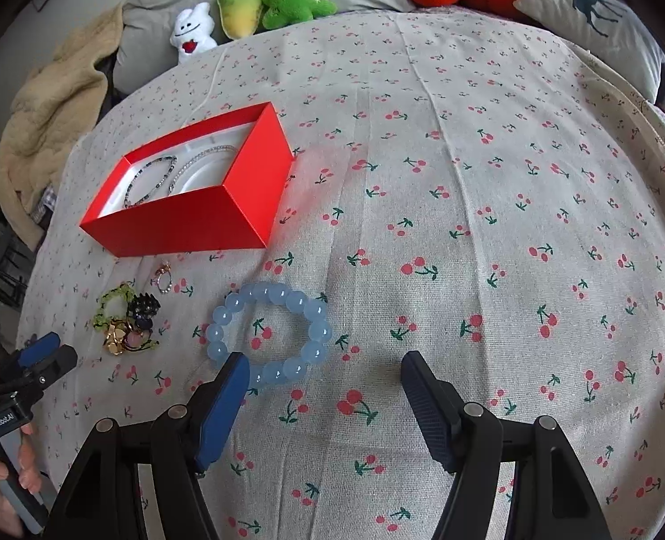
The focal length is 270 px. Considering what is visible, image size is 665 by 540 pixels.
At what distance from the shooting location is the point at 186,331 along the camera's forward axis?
15.5 centimetres

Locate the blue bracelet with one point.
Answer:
[269,328]

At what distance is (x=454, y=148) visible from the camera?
0.574ft

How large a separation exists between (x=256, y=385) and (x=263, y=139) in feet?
0.491

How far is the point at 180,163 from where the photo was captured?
0.190 m

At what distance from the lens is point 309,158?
20.5 cm

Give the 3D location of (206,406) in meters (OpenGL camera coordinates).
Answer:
(-0.041, -0.044, -0.074)

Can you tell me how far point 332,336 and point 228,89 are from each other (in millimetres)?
390

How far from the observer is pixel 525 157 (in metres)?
0.158

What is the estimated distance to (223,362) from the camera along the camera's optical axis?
0.453 ft

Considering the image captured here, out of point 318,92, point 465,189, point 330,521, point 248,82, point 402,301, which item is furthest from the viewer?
point 248,82

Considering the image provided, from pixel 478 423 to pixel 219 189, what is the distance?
0.483 ft

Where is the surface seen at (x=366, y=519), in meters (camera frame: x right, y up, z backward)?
(0.016, -0.105, -0.079)

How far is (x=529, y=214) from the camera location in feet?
0.452

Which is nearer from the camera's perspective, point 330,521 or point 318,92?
point 330,521

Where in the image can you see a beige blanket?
(54, 110)

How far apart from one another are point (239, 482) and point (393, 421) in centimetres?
8.0

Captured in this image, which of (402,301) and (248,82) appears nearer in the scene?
(402,301)

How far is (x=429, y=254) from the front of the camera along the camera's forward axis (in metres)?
0.140
